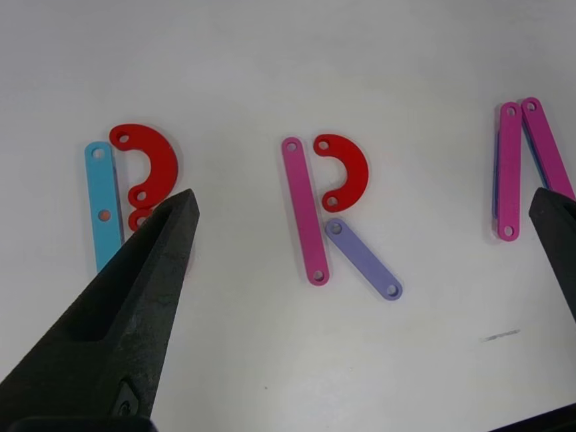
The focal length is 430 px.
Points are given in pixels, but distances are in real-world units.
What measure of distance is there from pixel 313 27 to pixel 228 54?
0.269 ft

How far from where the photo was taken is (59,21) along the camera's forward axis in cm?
39.2

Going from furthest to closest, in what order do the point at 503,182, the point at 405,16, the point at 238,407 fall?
the point at 405,16
the point at 503,182
the point at 238,407

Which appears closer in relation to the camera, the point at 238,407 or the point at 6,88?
the point at 238,407

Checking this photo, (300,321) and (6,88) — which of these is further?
(6,88)

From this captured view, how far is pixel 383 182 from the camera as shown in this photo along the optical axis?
1.235 feet

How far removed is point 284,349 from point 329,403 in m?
0.058

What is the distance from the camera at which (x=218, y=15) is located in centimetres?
39.7

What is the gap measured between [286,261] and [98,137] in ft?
0.614

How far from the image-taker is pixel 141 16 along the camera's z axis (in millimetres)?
394

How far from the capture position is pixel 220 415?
34.3cm

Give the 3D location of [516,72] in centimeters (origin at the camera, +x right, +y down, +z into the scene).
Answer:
(22.3, -14.0, 39.8)

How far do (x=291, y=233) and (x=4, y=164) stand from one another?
0.237 meters

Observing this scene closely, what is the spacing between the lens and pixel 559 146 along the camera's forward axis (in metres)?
0.387

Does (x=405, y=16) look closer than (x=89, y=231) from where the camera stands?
No

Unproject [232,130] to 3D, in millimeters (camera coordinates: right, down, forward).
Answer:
(-47, -74, 380)

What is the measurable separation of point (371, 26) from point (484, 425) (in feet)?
1.222

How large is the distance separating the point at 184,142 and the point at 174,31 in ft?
0.338

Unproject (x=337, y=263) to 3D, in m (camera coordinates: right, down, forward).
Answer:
(0.043, 0.041, 0.364)

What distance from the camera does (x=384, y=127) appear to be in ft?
1.262

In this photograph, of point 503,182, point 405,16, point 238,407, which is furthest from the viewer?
point 405,16

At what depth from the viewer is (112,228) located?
13.87 inches

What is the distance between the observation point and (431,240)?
14.54 inches
